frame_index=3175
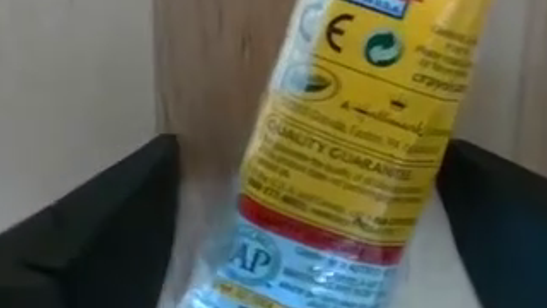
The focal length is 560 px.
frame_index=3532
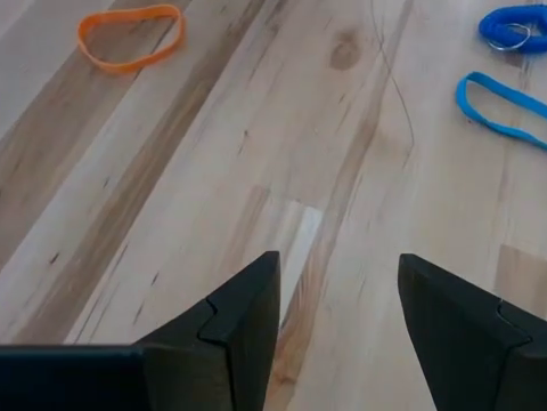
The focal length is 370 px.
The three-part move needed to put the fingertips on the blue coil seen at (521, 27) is 14.1 cm right, 8.7 cm up and 18.7 cm forward.
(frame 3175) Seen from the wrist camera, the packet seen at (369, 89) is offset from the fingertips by 0.7 cm right.
